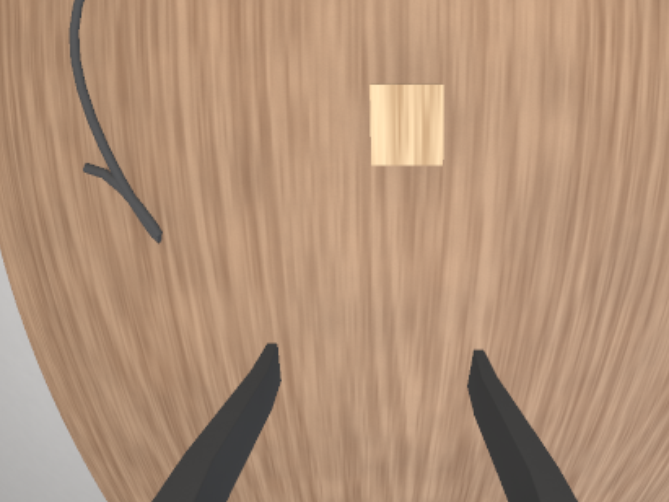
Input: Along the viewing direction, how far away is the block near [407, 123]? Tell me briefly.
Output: From the lens, the block near [407, 123] is about 17.2 cm away.
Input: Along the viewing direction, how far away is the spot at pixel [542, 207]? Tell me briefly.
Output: From the lens, the spot at pixel [542, 207] is about 19.5 cm away.
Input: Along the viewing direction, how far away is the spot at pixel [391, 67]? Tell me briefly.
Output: From the lens, the spot at pixel [391, 67] is about 18.0 cm away.
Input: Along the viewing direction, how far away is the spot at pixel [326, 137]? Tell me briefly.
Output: From the lens, the spot at pixel [326, 137] is about 19.5 cm away.
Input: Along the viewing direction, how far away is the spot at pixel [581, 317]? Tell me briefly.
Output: From the lens, the spot at pixel [581, 317] is about 21.5 cm away.
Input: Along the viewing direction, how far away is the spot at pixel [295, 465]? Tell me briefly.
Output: From the lens, the spot at pixel [295, 465] is about 28.2 cm away.
